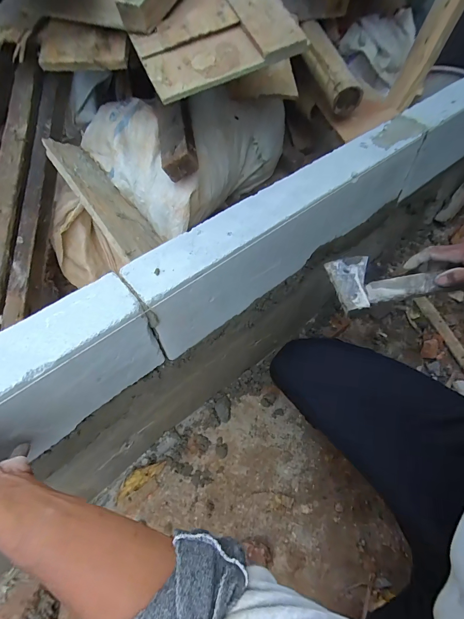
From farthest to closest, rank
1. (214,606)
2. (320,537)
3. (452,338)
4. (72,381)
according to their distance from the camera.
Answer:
(452,338), (320,537), (72,381), (214,606)

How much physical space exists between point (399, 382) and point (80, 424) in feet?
1.559

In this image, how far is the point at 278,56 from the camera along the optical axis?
571 millimetres

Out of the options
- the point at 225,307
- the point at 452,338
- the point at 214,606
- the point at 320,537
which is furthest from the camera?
the point at 452,338

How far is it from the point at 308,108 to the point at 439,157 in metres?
0.378

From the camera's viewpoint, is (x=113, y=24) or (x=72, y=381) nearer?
(x=72, y=381)

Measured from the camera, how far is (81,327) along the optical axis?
34.5cm

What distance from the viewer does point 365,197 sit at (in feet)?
1.919

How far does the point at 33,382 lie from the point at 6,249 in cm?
49.5

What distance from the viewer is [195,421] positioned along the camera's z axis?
64.5cm

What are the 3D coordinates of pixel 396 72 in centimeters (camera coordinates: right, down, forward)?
(57.7, -83.2, 109.4)

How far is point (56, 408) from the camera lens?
1.236ft

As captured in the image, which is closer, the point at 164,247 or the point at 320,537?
the point at 164,247

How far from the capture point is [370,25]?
1100 mm

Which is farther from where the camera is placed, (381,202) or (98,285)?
(381,202)

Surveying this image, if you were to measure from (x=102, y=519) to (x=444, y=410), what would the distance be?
452 mm

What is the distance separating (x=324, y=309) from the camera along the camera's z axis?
0.780 m

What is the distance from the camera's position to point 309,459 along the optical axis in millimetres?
634

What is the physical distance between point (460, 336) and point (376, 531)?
55.4 centimetres

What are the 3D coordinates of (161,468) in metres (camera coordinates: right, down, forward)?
(-0.135, 0.303, 0.596)

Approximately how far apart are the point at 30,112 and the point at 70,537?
0.933 m

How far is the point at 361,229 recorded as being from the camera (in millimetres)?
671

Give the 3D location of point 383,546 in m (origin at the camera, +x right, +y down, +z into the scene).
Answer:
(0.268, 0.421, 0.554)
